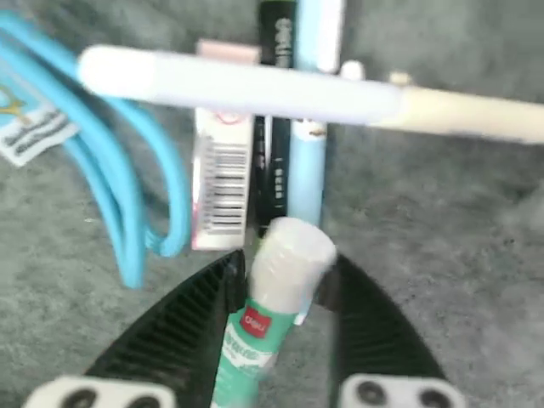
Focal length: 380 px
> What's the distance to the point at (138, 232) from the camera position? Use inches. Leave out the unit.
4.3
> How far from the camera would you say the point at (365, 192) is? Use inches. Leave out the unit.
5.1
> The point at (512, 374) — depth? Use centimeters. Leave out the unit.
15.7
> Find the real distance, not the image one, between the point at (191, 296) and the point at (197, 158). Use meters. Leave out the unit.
0.038
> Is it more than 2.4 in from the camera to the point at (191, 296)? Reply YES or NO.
YES
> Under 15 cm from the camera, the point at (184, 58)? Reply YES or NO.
YES
